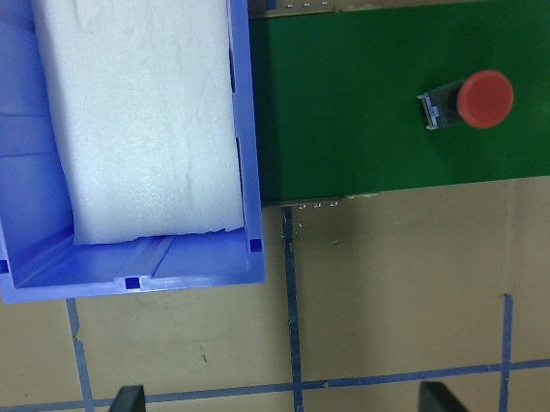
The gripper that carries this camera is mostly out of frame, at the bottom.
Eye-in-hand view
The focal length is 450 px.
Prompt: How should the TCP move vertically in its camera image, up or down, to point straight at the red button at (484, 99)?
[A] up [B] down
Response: [A] up

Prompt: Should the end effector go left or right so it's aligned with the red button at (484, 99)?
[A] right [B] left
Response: [A] right

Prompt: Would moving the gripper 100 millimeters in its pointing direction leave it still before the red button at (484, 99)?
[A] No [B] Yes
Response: [B] Yes

